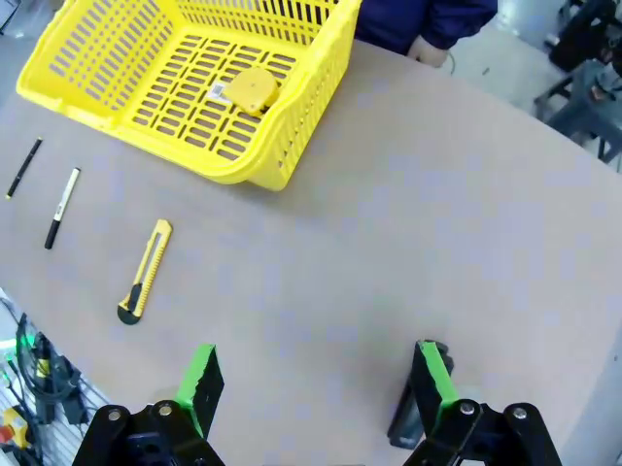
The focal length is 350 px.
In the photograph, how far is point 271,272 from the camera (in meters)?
0.397

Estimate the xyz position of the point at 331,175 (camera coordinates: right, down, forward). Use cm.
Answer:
(2.4, -7.5, 40.1)

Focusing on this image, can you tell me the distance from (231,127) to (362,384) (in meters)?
0.346

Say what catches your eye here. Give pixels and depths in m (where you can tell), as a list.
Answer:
- small yellow tape measure (251, 91): 0.400 m
- basket (302, 126)

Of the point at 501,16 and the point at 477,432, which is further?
the point at 501,16

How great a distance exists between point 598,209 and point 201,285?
20.36 inches

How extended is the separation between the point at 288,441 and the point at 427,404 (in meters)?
0.327

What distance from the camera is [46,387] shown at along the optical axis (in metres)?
0.557

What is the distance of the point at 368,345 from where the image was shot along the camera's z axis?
1.222ft

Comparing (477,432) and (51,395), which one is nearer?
(477,432)

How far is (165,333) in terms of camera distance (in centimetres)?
40.6

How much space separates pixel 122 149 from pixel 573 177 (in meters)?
0.621

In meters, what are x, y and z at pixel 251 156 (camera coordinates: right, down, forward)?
(-0.037, -0.051, 0.209)

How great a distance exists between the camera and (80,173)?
0.460 m

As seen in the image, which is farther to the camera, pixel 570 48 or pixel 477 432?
pixel 570 48

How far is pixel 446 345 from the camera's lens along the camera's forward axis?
0.360 m

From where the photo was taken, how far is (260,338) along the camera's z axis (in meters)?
0.390

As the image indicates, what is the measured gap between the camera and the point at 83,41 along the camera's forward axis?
328 millimetres
